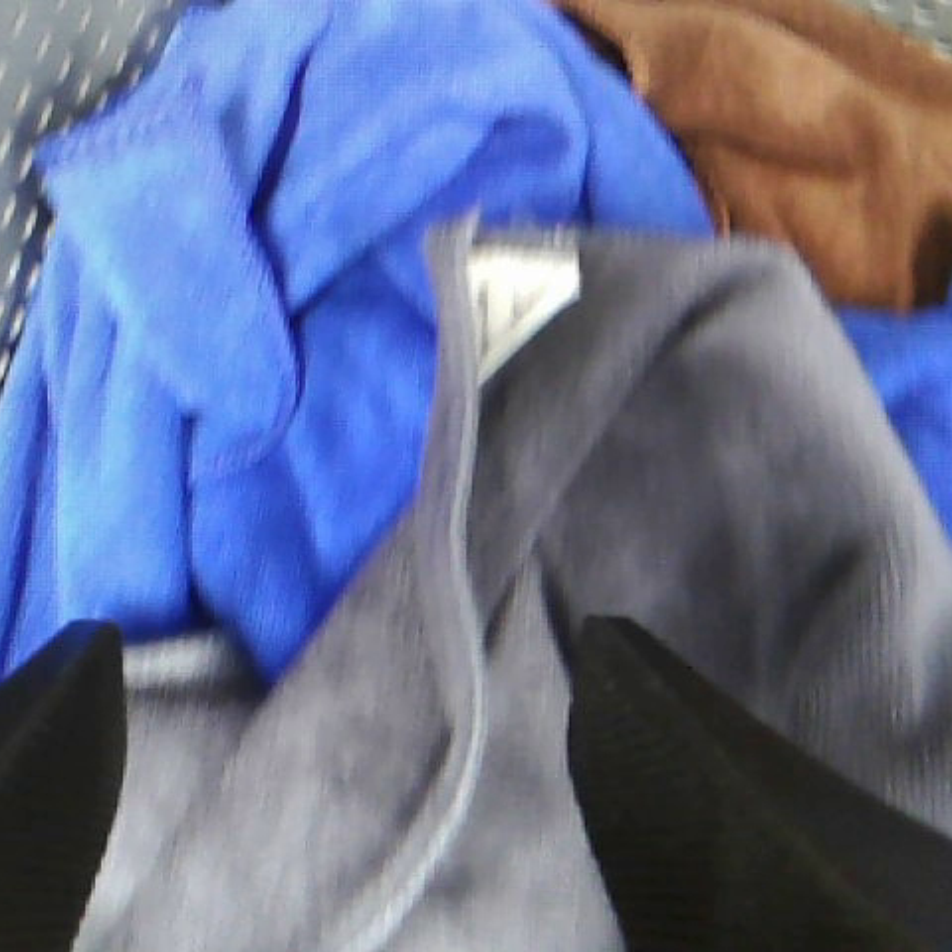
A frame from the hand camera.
Input: Lateral shift needed to align the end effector with the brown cloth at (806, 119) in cm?
Output: right by 11.3
Input: Lateral shift needed to align the end effector with the slate-grey towel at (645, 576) in cm?
Output: right by 6.2
Input: Lateral shift needed to align the end effector with the bright blue cloth at (252, 300) in cm?
Output: left by 1.7
Input: Forward distance along the gripper's axis, fingertips to the slate-grey towel in cm? Leave out the unit.
Output: 7.2
Input: For the gripper to line up with the brown cloth at (806, 119), what vertical move in the gripper's own frame is needed in cm?
Output: up by 5.9
Input: Based on the wrist camera image, which vertical direction must the end effector shift to point directly at the bright blue cloth at (252, 300)?
Output: up
